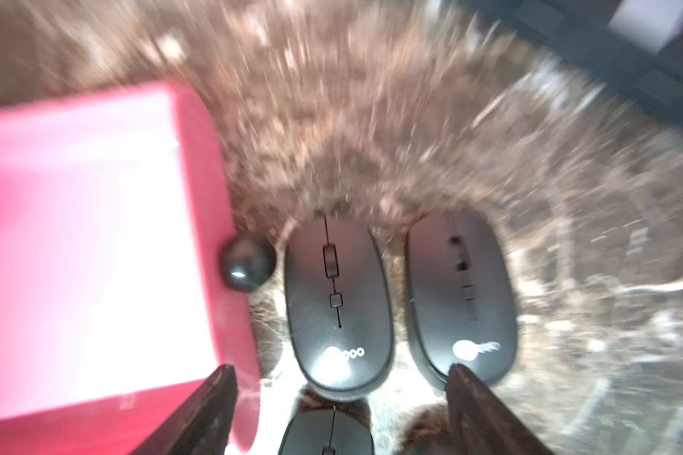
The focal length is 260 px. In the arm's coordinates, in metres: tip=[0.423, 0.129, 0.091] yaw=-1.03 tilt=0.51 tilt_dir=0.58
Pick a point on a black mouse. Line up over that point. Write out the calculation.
Black mouse: pixel (335, 283)
Spot straight below the gripper: (342, 334)
Gap right in the picture ≈ -0.003 m
Gap up in the picture ≈ 0.024 m
Picture right, in the arm's axes = (cos(yaw), sin(yaw)) = (cos(-1.03), sin(-1.03)) = (0.515, -0.857)
Picture up, in the arm's axes = (-sin(yaw), cos(yaw)) = (0.857, 0.515)
Move = gap right · picture right + gap up · picture up = -0.003 · (0.515, -0.857) + 0.024 · (0.857, 0.515) = (0.019, 0.015) m
New position = tip + move = (0.423, 0.129) + (0.019, 0.015) = (0.442, 0.144) m
Length of the move = √(0.019² + 0.015²) = 0.024 m
Lined up to begin with (within 0.02 m)? 0.024 ≥ 0.02, so no
